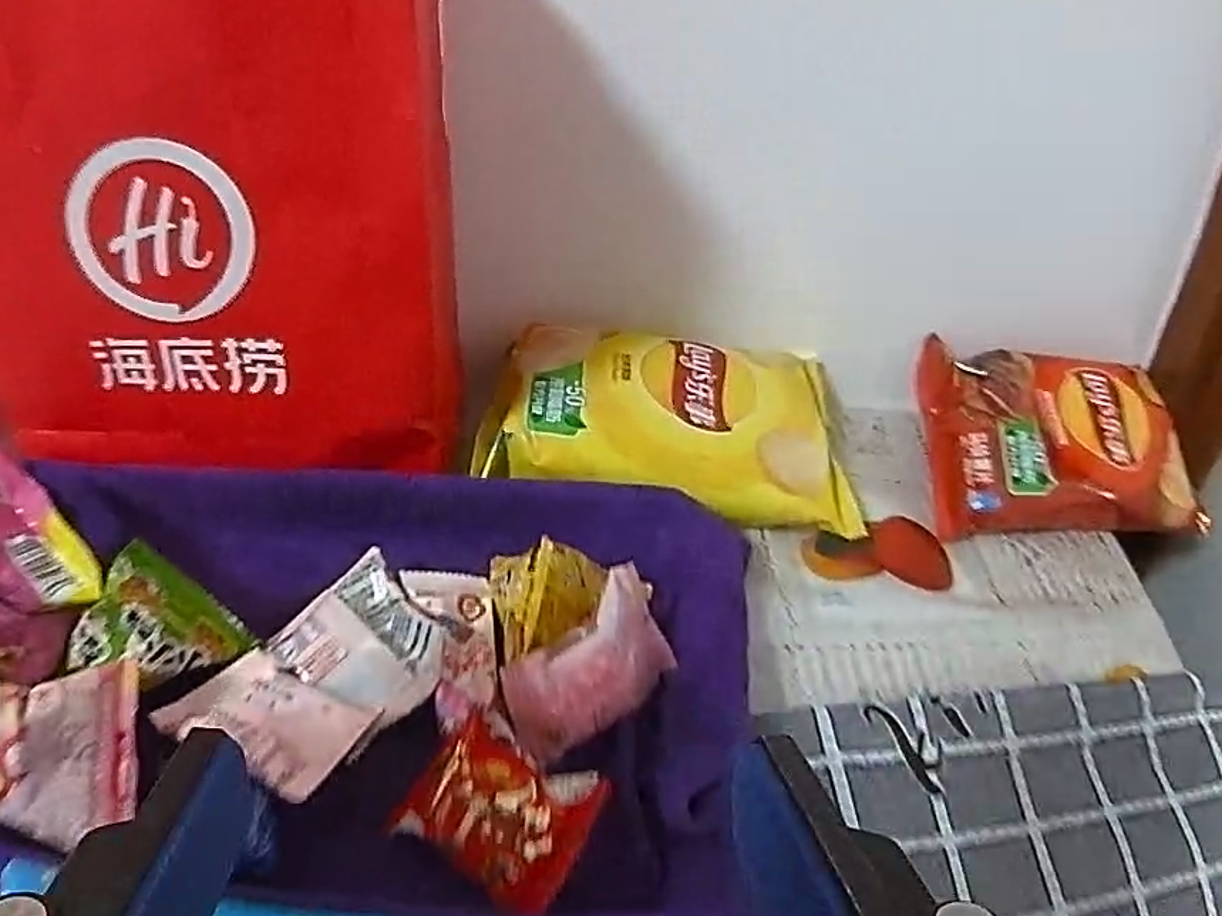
**If you covered the half of the photo that does show the part of the red paper bag near <191, 179>, which half would stay visible, left or right? Return JSON.**
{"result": "right"}

**Suppose someone pokes the red chip bag near <1052, 443> so it slides right in the picture; does it go away from the centre or toward the centre of the frame? Return JSON.**
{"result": "away from the centre"}

